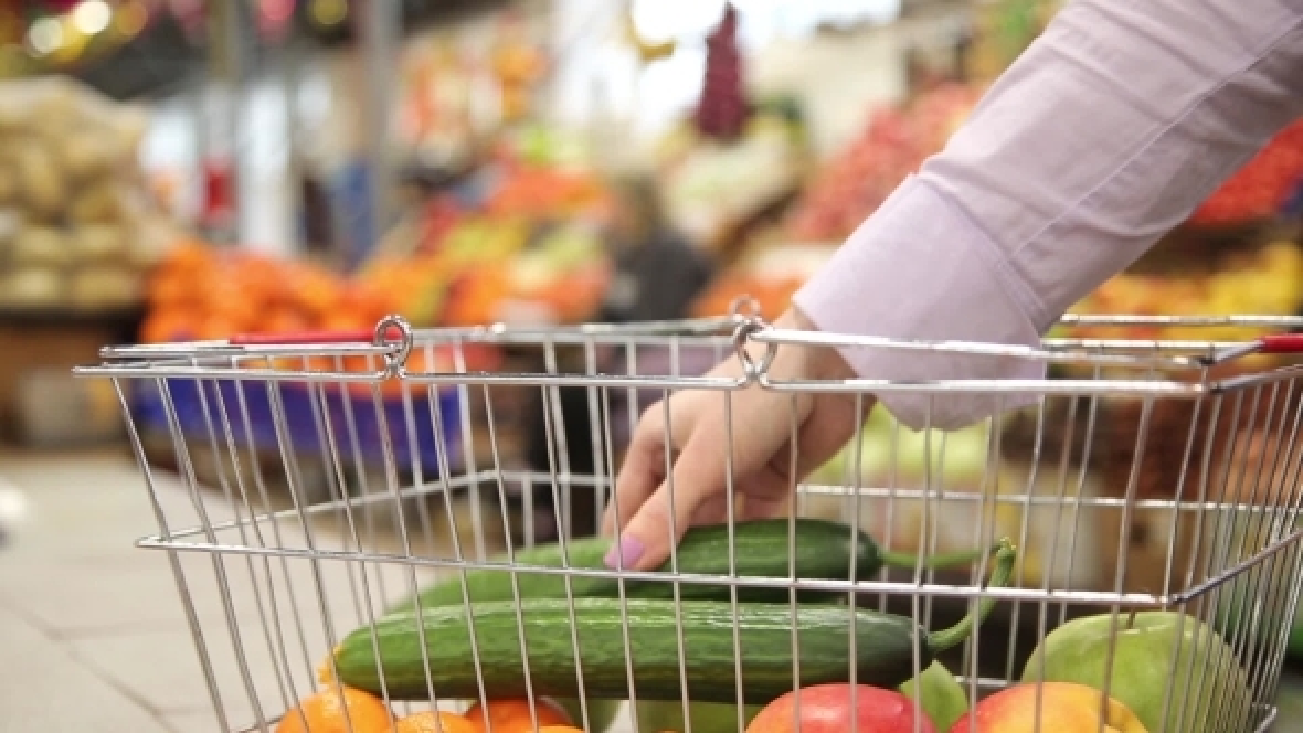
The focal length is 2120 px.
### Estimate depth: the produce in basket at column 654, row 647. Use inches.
Approximately 27.3 in.

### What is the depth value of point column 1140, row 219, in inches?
Approximately 27.6 in.

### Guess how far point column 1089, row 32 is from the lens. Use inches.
Approximately 27.4 in.

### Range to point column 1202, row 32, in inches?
Approximately 27.0 in.

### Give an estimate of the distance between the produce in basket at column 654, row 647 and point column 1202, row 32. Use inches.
Approximately 10.5 in.

